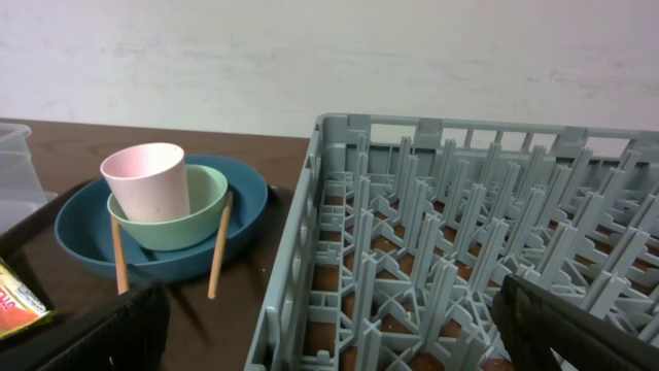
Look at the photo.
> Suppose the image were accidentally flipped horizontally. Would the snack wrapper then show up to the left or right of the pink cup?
right
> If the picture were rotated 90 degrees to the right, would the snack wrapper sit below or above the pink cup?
above
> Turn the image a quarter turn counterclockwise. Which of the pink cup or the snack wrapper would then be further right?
the snack wrapper
